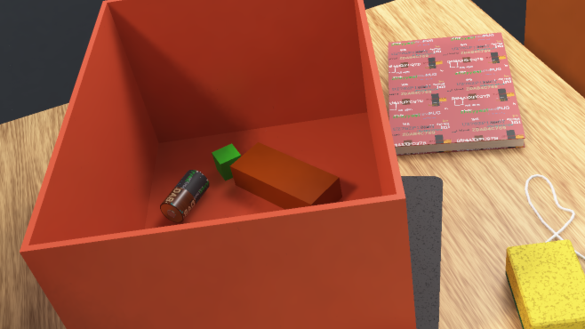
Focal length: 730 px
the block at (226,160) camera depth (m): 0.910
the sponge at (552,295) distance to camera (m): 0.672
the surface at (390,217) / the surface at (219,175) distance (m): 0.415
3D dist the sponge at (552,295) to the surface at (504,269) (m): 0.085
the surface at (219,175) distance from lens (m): 0.934
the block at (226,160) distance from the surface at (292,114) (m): 0.125
